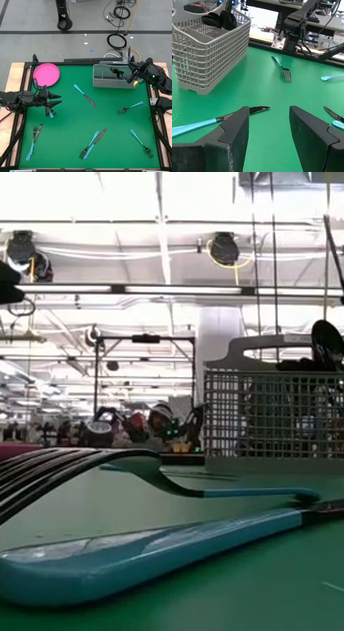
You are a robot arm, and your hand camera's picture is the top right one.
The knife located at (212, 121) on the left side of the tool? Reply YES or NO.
YES.
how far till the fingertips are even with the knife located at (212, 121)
Estimated 17.9 cm.
